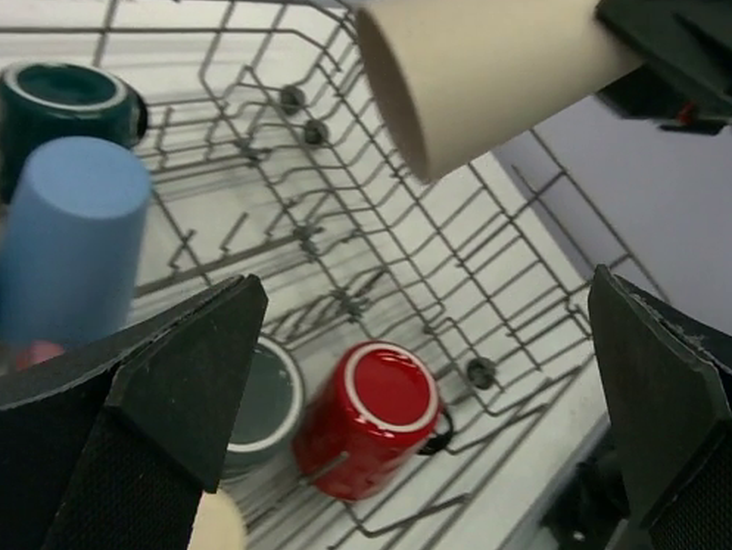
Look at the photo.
The gap between the jaw tips and the teal mug seen at (58, 114) is about 34 cm.
